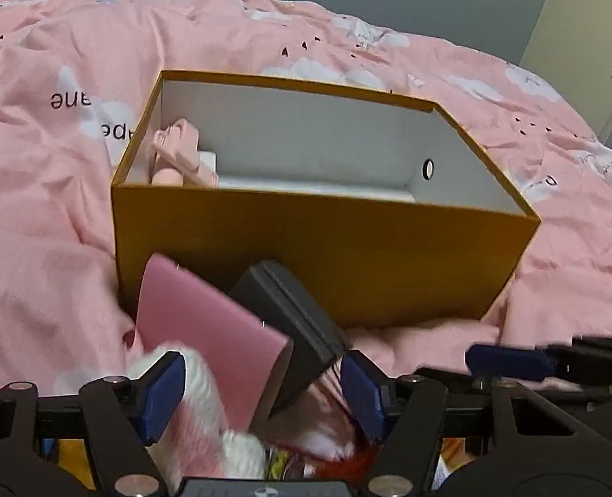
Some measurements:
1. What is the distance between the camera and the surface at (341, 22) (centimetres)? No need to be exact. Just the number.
96
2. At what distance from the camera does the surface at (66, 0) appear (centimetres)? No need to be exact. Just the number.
68
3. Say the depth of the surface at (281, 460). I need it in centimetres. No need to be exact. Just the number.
23
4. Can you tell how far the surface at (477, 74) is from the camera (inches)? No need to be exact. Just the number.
38
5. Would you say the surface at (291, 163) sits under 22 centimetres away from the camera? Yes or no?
no
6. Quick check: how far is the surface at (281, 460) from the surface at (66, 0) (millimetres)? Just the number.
913
